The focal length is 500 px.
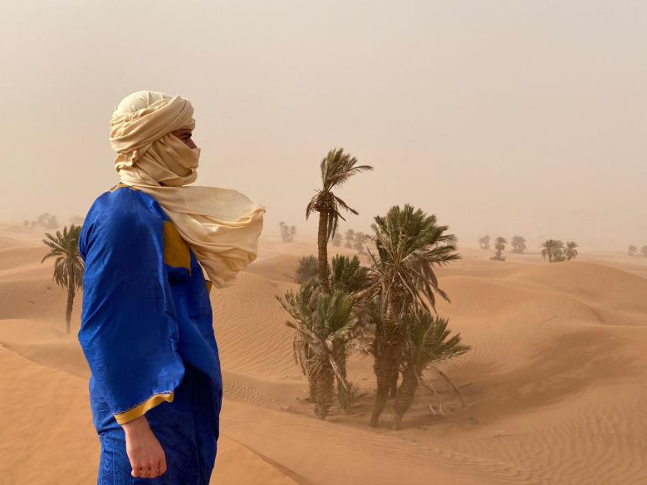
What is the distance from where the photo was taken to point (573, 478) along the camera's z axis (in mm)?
9761

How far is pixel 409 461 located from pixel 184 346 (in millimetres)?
6251

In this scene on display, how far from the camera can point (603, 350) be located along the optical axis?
1655 cm

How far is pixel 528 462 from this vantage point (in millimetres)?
10496

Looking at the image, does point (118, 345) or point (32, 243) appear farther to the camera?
point (32, 243)

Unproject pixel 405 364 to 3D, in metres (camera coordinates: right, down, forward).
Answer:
(2.32, 3.46, 14.09)

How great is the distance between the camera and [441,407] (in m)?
13.4

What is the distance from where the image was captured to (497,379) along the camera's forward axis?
54.7 ft

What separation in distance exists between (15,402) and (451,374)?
14797mm

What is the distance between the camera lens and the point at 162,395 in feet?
5.54

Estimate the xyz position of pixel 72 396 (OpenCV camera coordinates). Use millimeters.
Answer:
(-3142, 1932, 6378)

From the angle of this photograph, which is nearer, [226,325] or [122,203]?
[122,203]

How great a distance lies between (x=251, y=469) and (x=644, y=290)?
129 ft

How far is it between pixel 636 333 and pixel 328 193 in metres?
11.9

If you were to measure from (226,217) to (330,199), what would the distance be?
484 inches

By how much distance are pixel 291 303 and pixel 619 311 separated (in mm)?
23223

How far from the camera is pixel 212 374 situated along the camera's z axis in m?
1.92

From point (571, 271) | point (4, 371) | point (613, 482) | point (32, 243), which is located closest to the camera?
point (4, 371)

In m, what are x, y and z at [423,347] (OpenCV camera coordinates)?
(2.68, 2.80, 13.31)

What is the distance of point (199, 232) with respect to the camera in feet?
6.41

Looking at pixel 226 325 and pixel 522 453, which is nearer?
pixel 522 453

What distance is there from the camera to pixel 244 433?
7521 mm

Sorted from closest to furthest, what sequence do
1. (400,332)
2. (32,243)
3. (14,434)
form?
(14,434) → (400,332) → (32,243)
